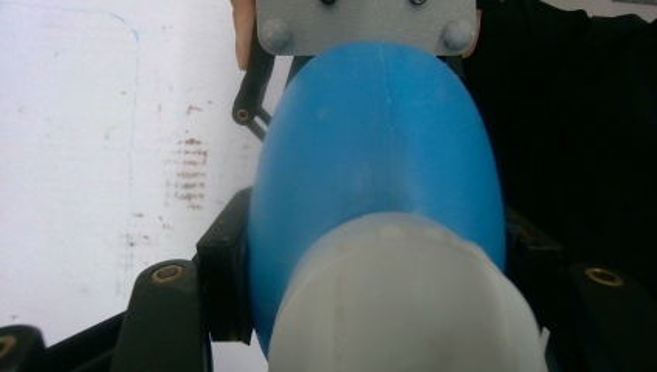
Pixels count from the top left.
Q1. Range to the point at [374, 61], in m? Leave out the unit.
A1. 0.086

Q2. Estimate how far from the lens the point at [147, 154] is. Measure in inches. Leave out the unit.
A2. 13.5

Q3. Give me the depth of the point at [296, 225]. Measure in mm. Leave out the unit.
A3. 76

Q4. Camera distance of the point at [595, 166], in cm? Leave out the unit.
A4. 33.7

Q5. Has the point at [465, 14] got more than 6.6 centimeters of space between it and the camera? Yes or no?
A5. Yes.

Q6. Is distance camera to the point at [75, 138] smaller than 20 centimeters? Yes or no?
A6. No.

